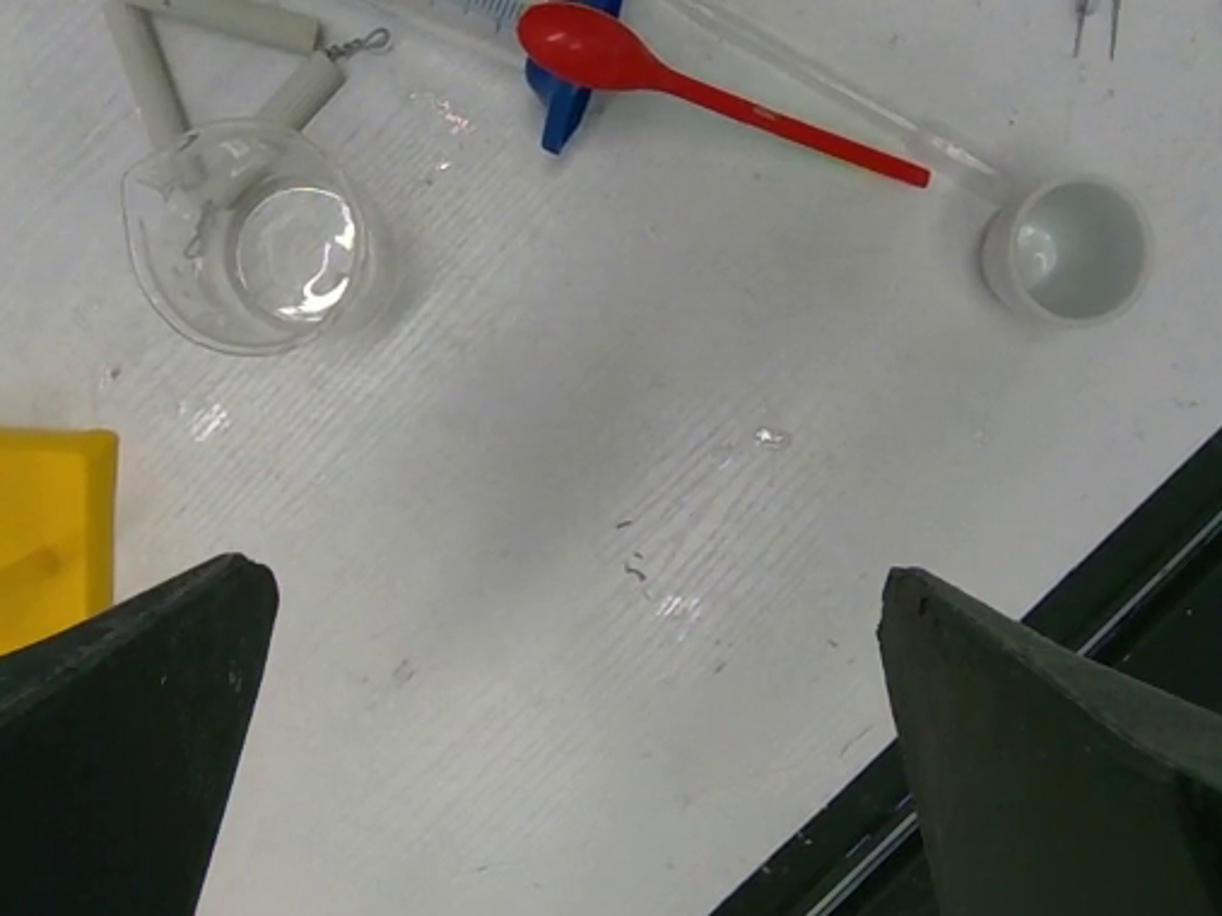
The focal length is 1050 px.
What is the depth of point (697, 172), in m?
0.329
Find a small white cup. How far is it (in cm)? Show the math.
Position in the image: (1068, 237)
Opposite edges: (982, 251), (1150, 251)
Size in the image = 1150 − 982 = 168 px
Physical size ≈ 4.8 cm
Distance = focal length × physical size / size in the image = 1050 × 4.8 / 168 = 30.0 cm
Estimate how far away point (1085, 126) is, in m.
0.338
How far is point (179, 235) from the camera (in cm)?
31.7
